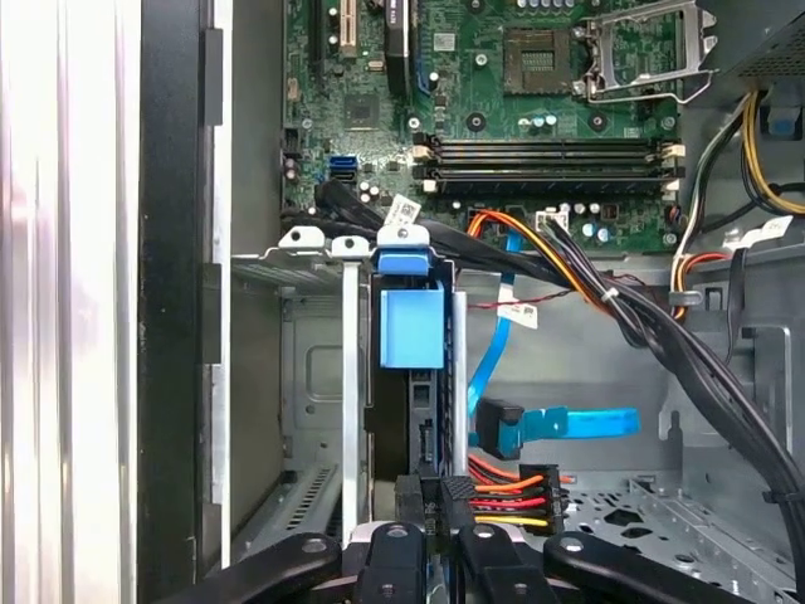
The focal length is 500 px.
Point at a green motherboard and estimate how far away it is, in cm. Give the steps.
Location: (473, 95)
Endpoints: (286, 126), (677, 126)
Span in pixels = 677 - 286 = 391 px
Physical span ≈ 24.2 cm
Distance from the camera = focal length · physical span / span in pixels = 500 · 24.2 / 391 = 30.9 cm
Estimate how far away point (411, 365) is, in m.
0.167
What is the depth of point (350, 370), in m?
0.172
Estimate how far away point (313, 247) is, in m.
0.168
